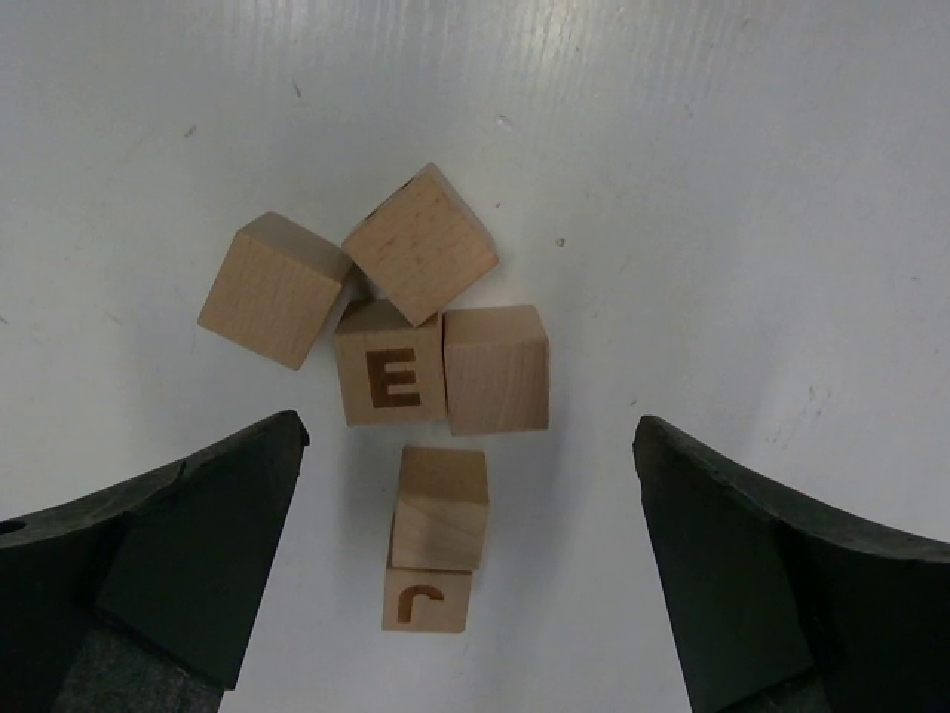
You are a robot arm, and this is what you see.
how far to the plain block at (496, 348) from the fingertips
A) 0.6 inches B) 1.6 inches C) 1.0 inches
C
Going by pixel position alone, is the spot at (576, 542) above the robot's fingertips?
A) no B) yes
A
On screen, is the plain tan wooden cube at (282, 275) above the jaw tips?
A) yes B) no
A
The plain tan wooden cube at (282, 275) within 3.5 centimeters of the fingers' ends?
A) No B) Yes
A
